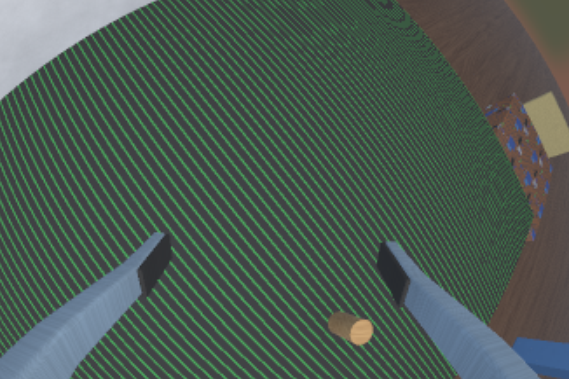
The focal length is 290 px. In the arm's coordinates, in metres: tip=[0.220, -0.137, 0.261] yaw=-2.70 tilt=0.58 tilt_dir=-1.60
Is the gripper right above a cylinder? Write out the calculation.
Cylinder: pixel (349, 327)
Going straight down, the gripper lands at: (227, 250)
Offset right in the picture ≈ 0.114 m
Offset up in the picture ≈ -0.073 m
Picture right, in the arm's axes = (cos(yaw), sin(yaw)) = (cos(-2.70), sin(-2.70)) = (-0.904, -0.427)
Picture up, in the arm's axes = (-sin(yaw), cos(yaw)) = (0.427, -0.904)
Move = offset right · picture right + offset up · picture up = 0.114 · (-0.904, -0.427) + (-0.073) · (0.427, -0.904) = (-0.134, 0.017) m
Target = tip + move = (0.220, -0.137) + (-0.134, 0.017) = (0.086, -0.120) m
Length of the move = √((-0.134)² + 0.017²) = 0.135 m
Lined up (within 0.02 m)? 0.135 ≥ 0.02, so no
